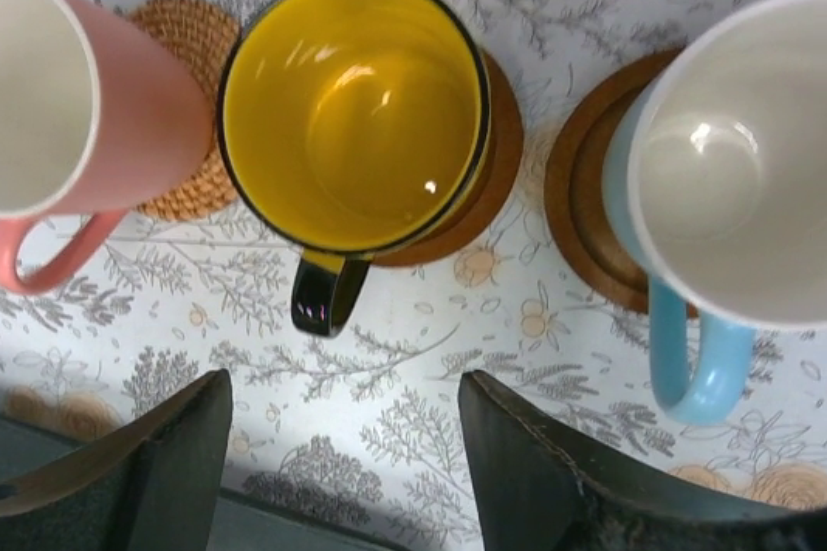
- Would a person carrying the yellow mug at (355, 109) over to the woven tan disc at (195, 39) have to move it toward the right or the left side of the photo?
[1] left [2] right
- 1
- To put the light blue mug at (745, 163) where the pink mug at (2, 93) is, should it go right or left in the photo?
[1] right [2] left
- 2
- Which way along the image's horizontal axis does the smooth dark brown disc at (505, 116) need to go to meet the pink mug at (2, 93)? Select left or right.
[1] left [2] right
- 1
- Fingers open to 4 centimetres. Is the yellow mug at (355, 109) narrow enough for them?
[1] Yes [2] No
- 2
